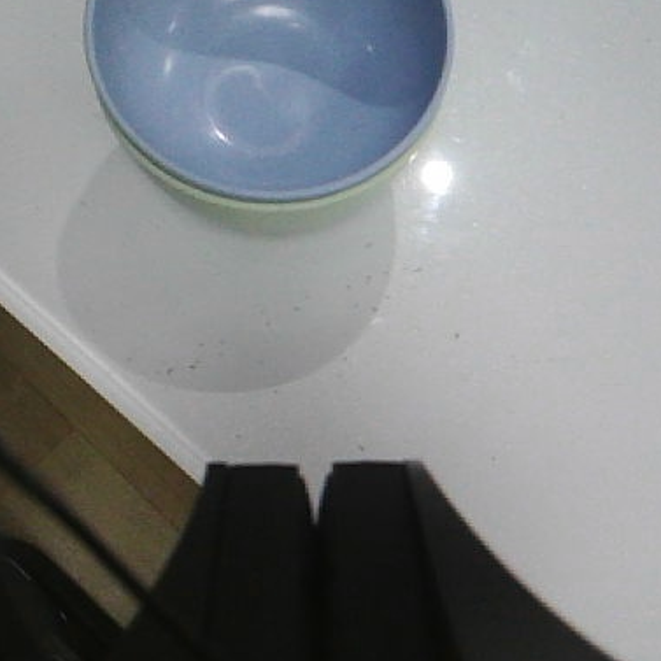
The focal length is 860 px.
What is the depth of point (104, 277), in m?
0.36
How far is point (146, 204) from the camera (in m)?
0.37
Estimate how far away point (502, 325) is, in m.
0.35
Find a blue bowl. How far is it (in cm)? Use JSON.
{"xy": [267, 30], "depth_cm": 37.6}
